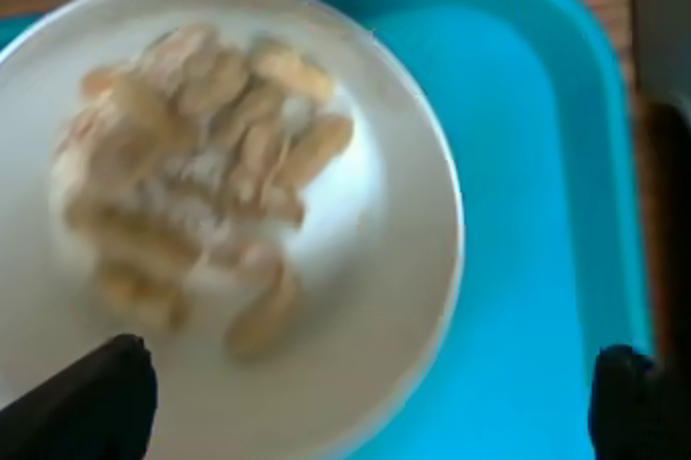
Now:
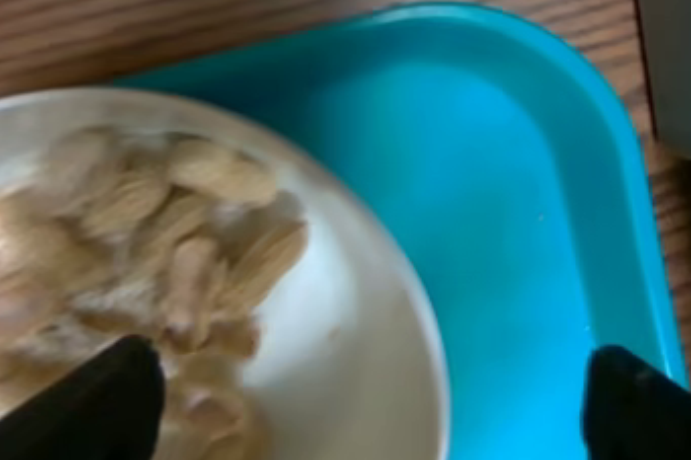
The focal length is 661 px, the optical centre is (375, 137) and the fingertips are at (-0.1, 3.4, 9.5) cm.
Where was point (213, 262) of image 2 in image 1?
[278, 142]
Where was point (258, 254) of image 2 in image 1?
[314, 140]
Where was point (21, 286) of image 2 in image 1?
[124, 147]
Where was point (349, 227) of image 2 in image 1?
[386, 128]
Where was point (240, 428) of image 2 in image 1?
[281, 283]
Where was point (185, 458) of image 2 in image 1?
[238, 303]
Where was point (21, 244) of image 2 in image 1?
[128, 112]
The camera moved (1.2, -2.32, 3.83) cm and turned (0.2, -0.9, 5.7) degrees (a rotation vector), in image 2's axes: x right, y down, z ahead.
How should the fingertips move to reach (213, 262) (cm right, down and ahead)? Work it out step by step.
Match in image 1: (278, 142)
Lens distortion: small
Corrected for the turn = (278, 142) rotated by (-0.2, 0.9, -5.7) degrees = (290, 153)
Parallax in y = 153 - 262 = -109 px
Pixels from centre = 153 - 137 = 16 px
Depth = (focal length * move down - pixels from centre * move ahead) / parallax = (661 * (-2.32) - 16 * 3.83) / (-109) = (-1533.52 - 61.28) / (-109) = -1594.8 / (-109) = 14.6 cm
Right of the camera = (x - centre x) * depth / focal length = (213 - 375) * 14.6 / 661 = -3.6 cm
Down from the camera = (y - centre y) * depth / focal length = (262 - 137) * 14.6 / 661 = 2.8 cm
From the fingertips = (right, down, depth) - fingertips = (-3.6, 2.8, 14.6) - (-0.1, 3.4, 9.5) = (-3.5, -0.6, 5.1) cm
Between the fingers? no
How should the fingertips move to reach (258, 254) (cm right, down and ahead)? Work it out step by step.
Match in image 1: (314, 140)
Lens distortion: small
Corrected for the turn = (314, 140) rotated by (-0.2, 0.9, -5.7) degrees = (325, 148)
Parallax in y = 148 - 254 = -106 px
Pixels from centre = 148 - 137 = 11 px
Depth = (focal length * move down - pixels from centre * move ahead) / parallax = (661 * (-2.32) - 11 * 3.83) / (-106) = (-1533.52 - 42.13) / (-106) = -1575.65 / (-106) = 14.9 cm
Right of the camera = (x - centre x) * depth / focal length = (258 - 375) * 14.9 / 661 = -2.6 cm
Down from the camera = (y - centre y) * depth / focal length = (254 - 137) * 14.9 / 661 = 2.6 cm
From the fingertips = (right, down, depth) - fingertips = (-2.6, 2.6, 14.9) - (-0.1, 3.4, 9.5) = (-2.5, -0.8, 5.4) cm
Between the fingers? no
